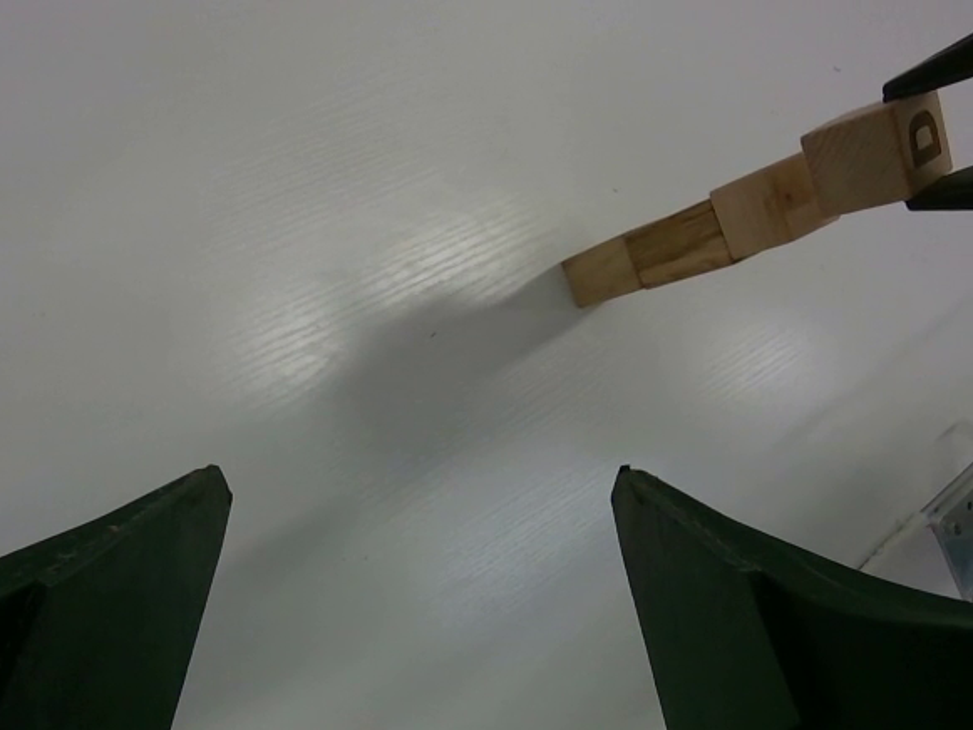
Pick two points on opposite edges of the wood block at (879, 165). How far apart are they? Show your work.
Actual size ≈ 3.1 cm
Opposite edges: (867, 107), (888, 204)
Size in pixels = √((888 - 867)² + (204 - 107)²) = 99 px
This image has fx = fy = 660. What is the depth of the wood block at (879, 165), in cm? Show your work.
Depth = focal length · actual size / size in pixels = 660 · 3.1 / 99 = 20.7 cm
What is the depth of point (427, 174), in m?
0.350
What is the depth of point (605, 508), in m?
0.384
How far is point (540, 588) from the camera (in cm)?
36.6
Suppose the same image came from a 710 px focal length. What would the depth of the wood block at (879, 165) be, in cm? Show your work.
Depth = focal length · actual size / size in pixels = 710 · 3.1 / 99 = 22.2 cm
